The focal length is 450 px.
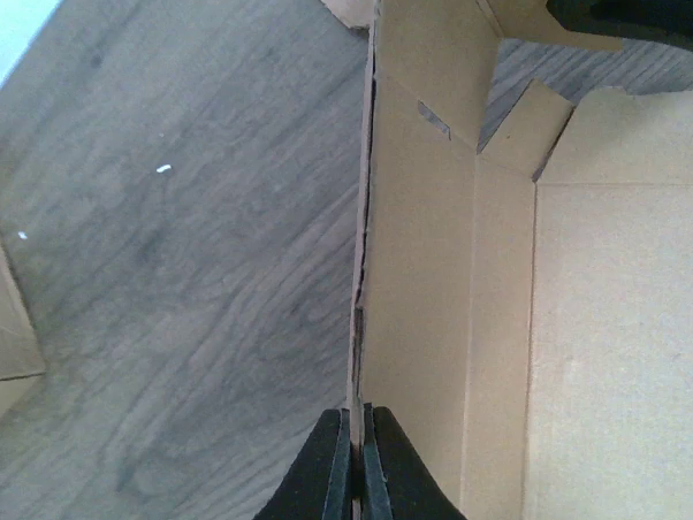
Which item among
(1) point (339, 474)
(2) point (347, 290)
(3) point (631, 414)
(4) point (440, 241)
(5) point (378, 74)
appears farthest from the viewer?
(2) point (347, 290)

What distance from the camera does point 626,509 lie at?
21.2 cm

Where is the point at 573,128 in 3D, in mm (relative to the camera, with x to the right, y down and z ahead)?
(115, -67, 226)

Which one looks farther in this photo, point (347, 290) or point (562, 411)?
point (347, 290)

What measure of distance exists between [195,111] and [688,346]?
0.357m

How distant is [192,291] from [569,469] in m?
0.269

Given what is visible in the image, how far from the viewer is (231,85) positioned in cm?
34.5

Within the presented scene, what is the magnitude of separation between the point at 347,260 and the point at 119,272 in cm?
20.6

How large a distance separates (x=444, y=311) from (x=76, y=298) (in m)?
0.352

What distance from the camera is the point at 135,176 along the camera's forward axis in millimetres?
377

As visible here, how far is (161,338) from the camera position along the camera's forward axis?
345 mm

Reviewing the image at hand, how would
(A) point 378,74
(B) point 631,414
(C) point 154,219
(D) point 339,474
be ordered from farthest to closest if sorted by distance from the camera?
1. (C) point 154,219
2. (B) point 631,414
3. (A) point 378,74
4. (D) point 339,474

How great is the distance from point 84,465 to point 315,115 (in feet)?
1.095

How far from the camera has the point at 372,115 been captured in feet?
0.405

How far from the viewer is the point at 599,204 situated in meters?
0.226

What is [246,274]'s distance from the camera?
31.9 centimetres

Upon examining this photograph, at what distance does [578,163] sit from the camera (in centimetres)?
22.7

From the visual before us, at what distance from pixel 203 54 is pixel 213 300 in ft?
0.644

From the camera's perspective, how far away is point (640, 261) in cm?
22.1

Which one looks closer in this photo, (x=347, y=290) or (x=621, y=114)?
(x=621, y=114)

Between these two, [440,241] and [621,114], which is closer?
[440,241]

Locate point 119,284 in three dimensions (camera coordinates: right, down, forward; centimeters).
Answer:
(-18.6, 2.0, 37.1)

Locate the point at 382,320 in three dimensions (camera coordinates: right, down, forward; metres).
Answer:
(0.010, 0.017, 0.129)
